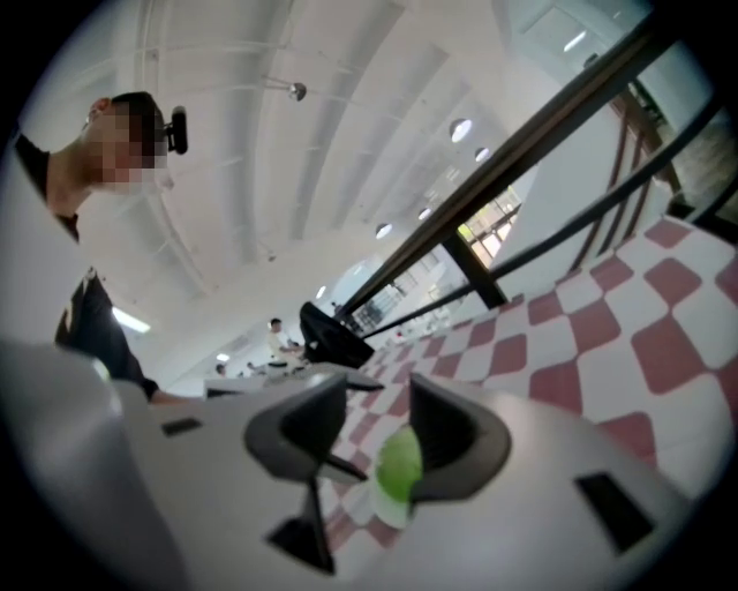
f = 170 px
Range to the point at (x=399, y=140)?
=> The depth is 349.0 centimeters.
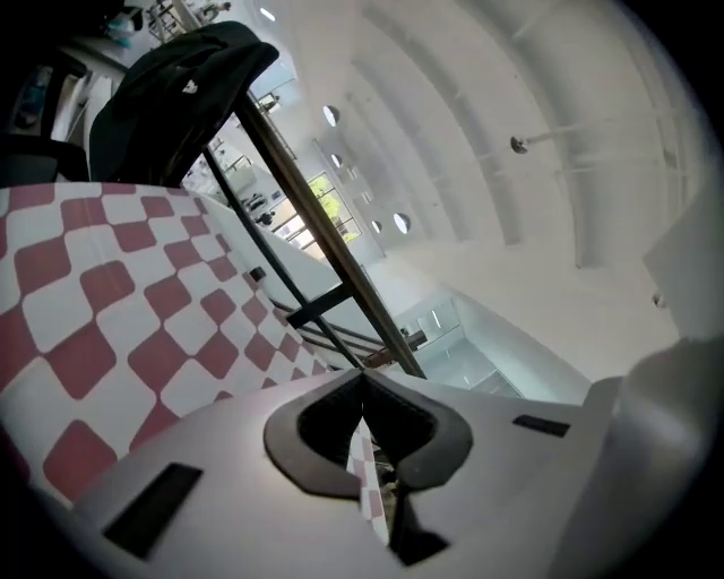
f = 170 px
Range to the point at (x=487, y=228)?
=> The depth is 305.2 centimeters.
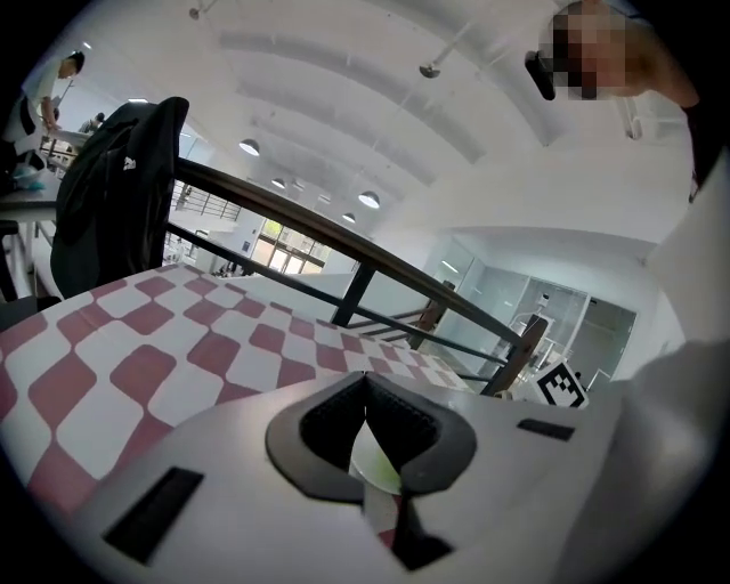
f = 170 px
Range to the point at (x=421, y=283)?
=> The depth is 63.7 centimeters.
